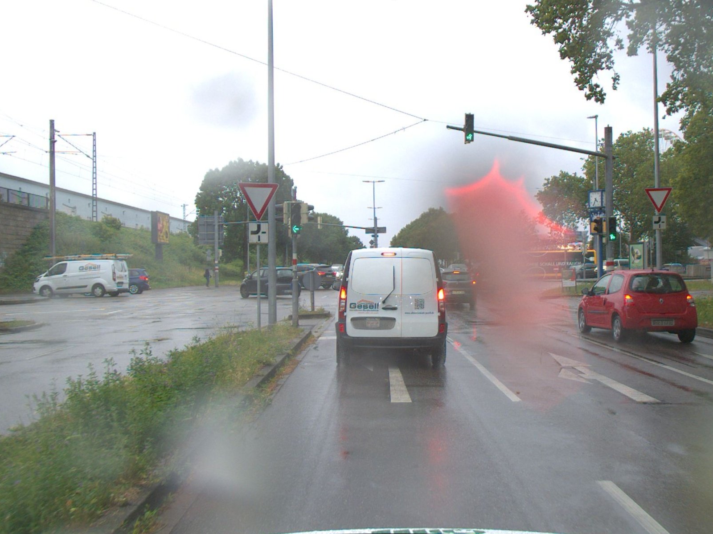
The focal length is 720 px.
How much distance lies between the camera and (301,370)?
35.2 ft

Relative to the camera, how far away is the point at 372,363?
10662 mm

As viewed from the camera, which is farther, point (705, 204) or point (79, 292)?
point (705, 204)

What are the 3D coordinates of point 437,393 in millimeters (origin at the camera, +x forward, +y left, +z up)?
(10537, -1190, -1770)

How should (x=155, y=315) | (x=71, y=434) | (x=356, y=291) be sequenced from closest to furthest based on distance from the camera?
1. (x=71, y=434)
2. (x=356, y=291)
3. (x=155, y=315)

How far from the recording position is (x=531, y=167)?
22.5 metres

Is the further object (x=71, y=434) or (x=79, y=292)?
(x=79, y=292)

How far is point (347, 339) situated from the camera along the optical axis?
10.6 metres

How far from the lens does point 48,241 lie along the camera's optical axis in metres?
57.3

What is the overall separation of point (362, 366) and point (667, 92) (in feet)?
42.8

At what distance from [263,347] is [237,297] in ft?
8.99

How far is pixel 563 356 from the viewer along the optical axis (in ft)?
40.5

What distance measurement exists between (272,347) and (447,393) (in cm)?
290

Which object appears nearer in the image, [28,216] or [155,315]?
[155,315]

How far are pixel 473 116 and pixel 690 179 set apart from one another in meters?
29.6

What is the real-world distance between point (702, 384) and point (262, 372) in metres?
5.79

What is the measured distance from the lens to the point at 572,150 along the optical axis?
971 inches

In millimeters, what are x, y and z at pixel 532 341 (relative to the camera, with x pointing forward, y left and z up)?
(14380, -3551, -1442)

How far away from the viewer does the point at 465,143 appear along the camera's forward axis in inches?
883

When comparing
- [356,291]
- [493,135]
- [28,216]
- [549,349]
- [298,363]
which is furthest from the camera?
[28,216]

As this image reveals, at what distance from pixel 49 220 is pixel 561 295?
44.3 metres

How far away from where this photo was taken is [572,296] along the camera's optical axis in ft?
109

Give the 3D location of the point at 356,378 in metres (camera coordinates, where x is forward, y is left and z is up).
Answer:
(10.57, -0.01, -1.56)
